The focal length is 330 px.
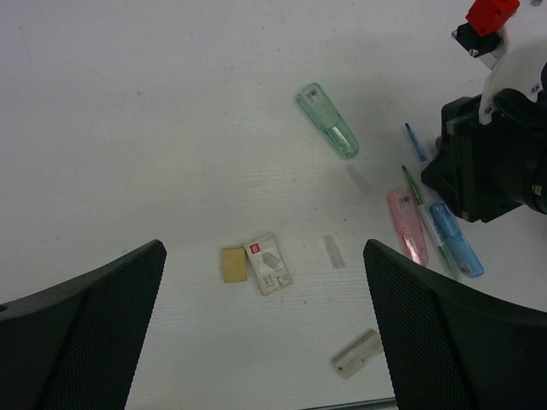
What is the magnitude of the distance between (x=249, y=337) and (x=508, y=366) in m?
0.294

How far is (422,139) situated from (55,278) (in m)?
0.393

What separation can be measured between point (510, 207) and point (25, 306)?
0.311 meters

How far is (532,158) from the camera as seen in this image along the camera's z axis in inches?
8.23

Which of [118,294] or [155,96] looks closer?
[118,294]

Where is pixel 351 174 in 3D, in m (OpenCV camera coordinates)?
(0.076, -0.034, 0.347)

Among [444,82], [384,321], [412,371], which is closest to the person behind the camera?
[412,371]

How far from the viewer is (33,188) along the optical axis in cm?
31.0

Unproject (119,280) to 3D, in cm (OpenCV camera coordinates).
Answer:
(-5.2, 2.4, 10.9)

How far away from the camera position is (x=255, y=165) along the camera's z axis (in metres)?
0.336

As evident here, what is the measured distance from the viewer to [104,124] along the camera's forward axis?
320 millimetres

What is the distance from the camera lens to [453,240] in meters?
0.343

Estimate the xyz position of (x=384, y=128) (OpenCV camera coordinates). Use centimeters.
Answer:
(11.2, -8.4, 35.3)

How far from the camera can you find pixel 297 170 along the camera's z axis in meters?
0.341

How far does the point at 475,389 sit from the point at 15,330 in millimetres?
96

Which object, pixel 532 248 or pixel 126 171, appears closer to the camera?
pixel 126 171

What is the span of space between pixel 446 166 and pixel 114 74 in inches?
12.88

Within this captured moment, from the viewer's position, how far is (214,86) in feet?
1.096

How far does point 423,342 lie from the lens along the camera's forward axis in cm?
9.3

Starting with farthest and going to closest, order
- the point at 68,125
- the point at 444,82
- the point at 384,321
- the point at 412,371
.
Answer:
the point at 444,82
the point at 68,125
the point at 384,321
the point at 412,371

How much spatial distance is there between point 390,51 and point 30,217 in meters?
0.399

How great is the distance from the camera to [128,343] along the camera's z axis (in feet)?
0.374
